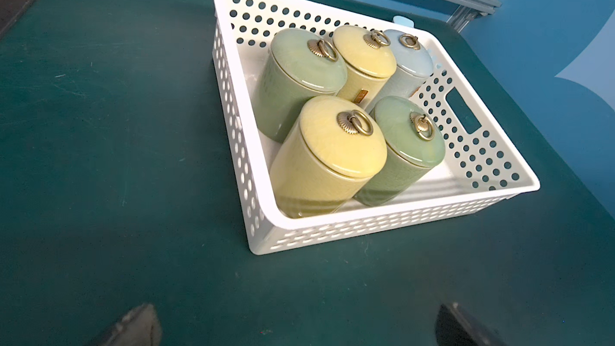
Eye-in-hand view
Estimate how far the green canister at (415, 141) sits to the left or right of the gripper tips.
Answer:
102 mm right
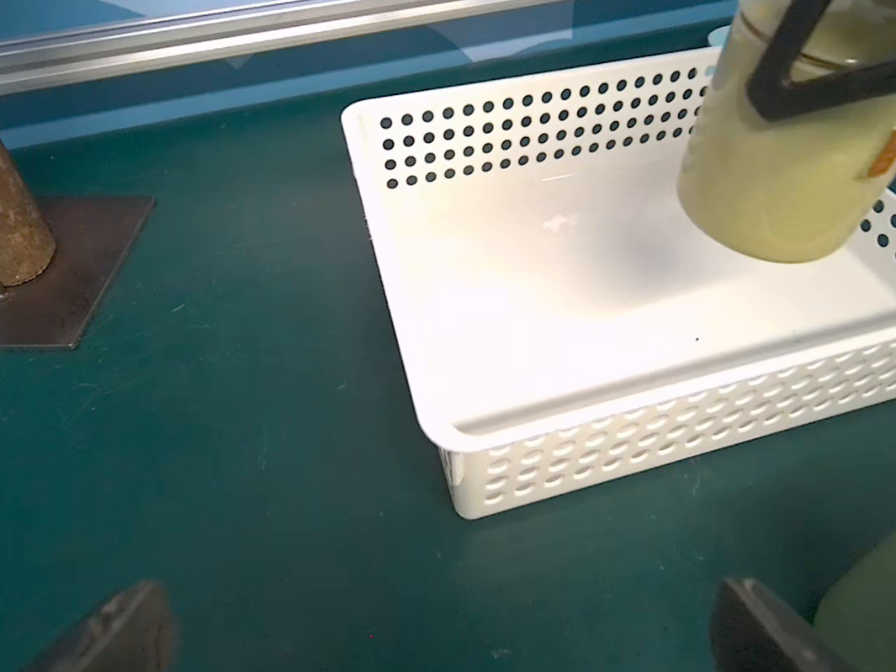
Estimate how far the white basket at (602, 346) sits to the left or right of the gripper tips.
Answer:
93 mm right
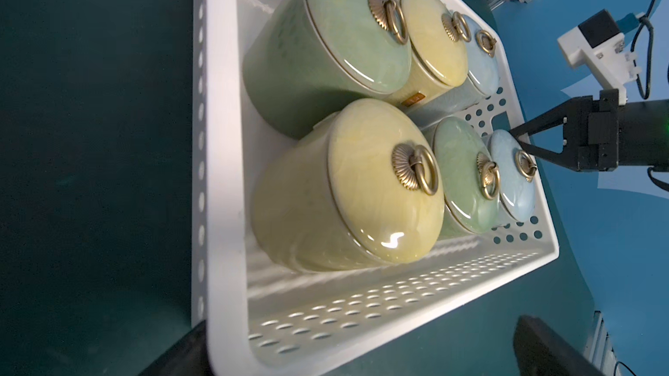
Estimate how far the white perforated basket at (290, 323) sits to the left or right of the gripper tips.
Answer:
43 mm left
